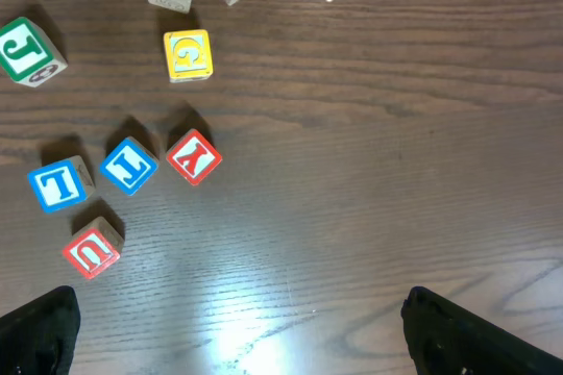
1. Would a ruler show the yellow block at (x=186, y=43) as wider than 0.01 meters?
yes
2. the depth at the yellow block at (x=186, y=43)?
0.229 meters
